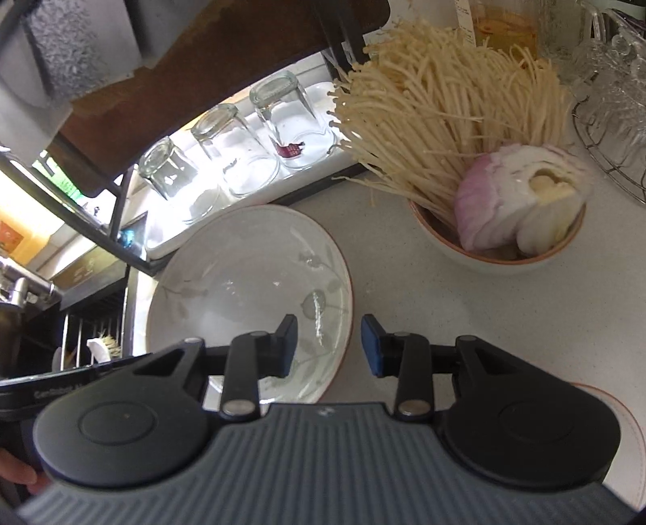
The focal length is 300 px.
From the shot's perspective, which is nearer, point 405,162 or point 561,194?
point 561,194

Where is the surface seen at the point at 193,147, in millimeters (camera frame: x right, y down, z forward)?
(-145, -108, 288)

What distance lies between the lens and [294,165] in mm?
284

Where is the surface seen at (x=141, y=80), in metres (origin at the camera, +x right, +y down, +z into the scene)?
(-0.174, -0.157, 0.209)

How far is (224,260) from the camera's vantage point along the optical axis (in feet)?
0.857

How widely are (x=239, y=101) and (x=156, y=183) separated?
5.04 inches

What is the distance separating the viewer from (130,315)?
0.295m

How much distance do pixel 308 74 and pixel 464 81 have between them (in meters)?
0.259

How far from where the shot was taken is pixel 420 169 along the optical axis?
153mm

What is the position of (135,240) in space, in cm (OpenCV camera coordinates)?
(-27.0, -1.0, 35.9)

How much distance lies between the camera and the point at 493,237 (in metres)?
0.128

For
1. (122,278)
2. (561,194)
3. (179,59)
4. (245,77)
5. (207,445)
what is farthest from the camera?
(122,278)

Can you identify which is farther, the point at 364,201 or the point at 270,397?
the point at 364,201

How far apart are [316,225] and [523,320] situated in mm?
164

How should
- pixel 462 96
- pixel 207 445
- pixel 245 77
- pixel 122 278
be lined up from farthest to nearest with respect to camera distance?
pixel 122 278 → pixel 245 77 → pixel 462 96 → pixel 207 445

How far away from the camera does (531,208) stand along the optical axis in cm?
11.1

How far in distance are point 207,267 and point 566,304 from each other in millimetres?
302

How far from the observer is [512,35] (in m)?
0.218

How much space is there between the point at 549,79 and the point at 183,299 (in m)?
0.351

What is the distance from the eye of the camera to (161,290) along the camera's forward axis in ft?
0.803

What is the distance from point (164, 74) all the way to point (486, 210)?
11.12 inches

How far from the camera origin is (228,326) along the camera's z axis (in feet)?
0.794
